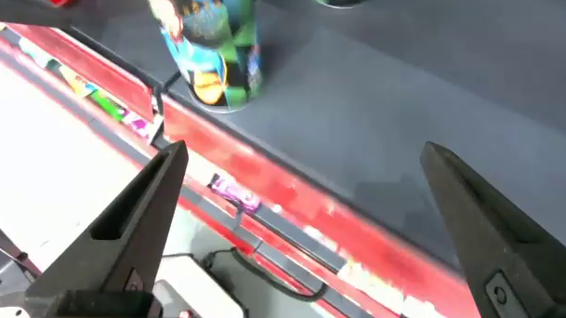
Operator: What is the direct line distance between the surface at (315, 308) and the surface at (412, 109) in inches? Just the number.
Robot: 34.9
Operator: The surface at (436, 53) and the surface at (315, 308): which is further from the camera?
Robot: surface at (315, 308)
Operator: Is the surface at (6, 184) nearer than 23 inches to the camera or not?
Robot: Nope.
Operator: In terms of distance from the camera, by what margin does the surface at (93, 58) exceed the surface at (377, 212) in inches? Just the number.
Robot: 3.5
